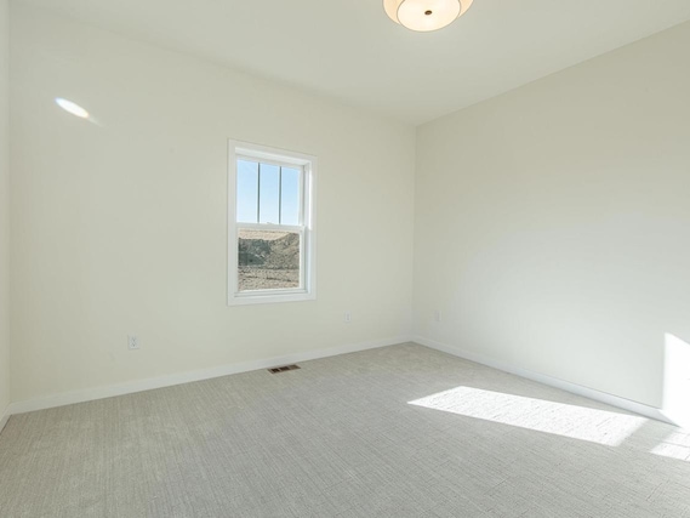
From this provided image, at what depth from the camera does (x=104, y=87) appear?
9.11 ft

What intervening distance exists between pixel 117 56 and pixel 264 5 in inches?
51.1

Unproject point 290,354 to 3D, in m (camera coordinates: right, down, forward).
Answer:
(-0.55, 0.99, 3.68)

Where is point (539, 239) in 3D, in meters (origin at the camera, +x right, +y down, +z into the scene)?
(1.79, -0.18, 3.18)

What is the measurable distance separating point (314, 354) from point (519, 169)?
110 inches

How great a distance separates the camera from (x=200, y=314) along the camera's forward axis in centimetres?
321

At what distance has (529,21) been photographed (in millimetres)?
2394

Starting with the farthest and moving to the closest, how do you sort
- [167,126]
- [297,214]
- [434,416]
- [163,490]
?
[297,214] > [167,126] > [434,416] > [163,490]

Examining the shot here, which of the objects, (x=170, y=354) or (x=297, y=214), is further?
(x=297, y=214)

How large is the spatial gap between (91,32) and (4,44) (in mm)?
549

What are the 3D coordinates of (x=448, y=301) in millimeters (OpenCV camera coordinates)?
(1212, 496, 4087)

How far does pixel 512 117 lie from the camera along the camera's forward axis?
11.1ft

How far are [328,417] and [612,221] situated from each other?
262 cm

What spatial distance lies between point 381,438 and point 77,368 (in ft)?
7.51

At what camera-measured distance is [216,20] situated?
2564 mm

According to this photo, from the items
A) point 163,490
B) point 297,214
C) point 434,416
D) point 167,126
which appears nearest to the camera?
point 163,490

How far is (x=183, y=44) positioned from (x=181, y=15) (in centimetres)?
40

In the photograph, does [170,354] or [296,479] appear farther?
[170,354]

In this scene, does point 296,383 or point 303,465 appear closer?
point 303,465

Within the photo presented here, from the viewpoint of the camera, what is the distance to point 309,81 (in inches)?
136

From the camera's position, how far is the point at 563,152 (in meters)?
2.99

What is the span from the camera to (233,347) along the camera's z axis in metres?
3.37

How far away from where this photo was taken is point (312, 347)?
383cm
